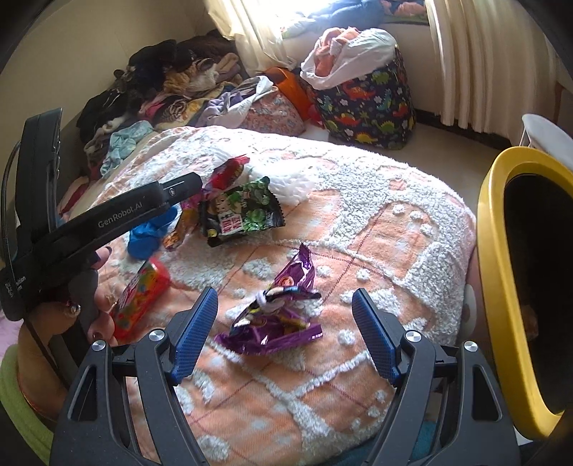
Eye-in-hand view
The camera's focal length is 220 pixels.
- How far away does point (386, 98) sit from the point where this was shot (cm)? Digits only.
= 73.8
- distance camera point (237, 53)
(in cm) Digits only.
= 121.8
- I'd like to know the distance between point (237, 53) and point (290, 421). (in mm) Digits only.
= 1909
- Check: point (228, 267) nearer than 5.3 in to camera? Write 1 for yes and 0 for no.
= 0
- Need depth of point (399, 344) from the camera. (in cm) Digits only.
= 7.0
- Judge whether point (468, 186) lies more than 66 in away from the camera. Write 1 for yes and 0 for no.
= 0
